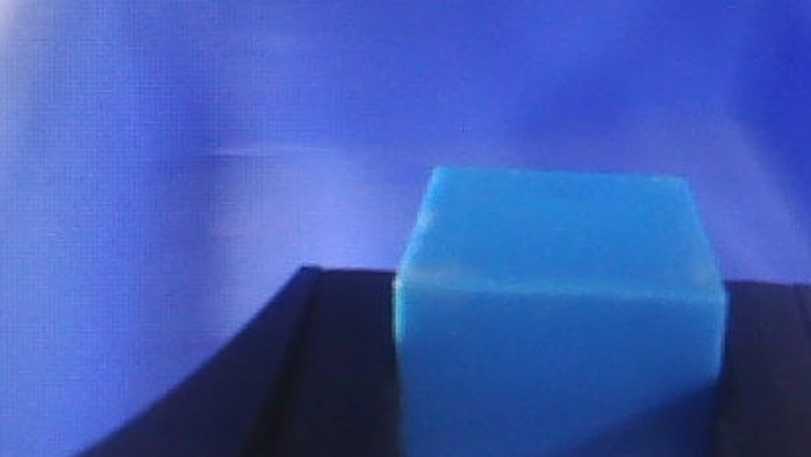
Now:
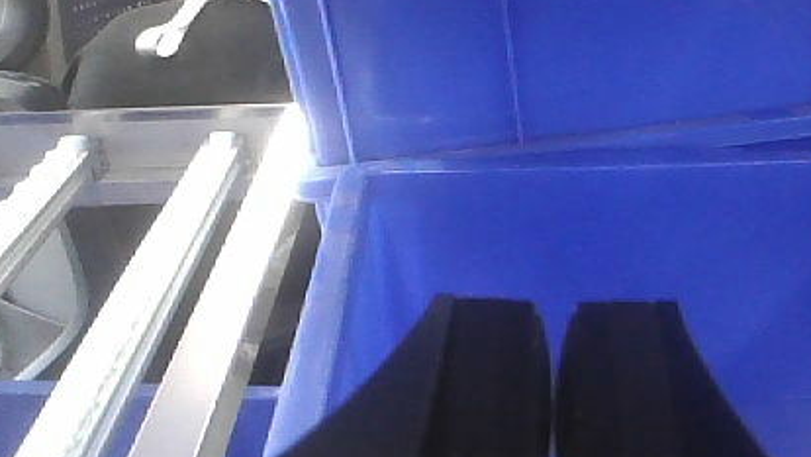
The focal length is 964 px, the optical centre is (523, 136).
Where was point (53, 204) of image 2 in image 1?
out of view
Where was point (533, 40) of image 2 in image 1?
out of view
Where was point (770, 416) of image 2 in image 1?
[608, 143]
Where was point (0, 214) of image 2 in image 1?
out of view
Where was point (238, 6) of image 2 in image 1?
out of view
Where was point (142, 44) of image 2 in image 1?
out of view
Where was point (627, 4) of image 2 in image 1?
out of view
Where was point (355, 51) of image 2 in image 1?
out of view
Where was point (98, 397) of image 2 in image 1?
out of view
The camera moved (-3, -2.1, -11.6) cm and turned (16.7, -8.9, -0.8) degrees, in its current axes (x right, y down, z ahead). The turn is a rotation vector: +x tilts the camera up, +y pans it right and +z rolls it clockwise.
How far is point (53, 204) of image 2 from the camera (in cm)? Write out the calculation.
In image 1: out of view, so can't triangulate
Depth by eye ≈ 88.8 cm
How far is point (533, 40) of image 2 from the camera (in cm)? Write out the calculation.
In image 1: out of view, so can't triangulate
Depth by eye ≈ 54.0 cm
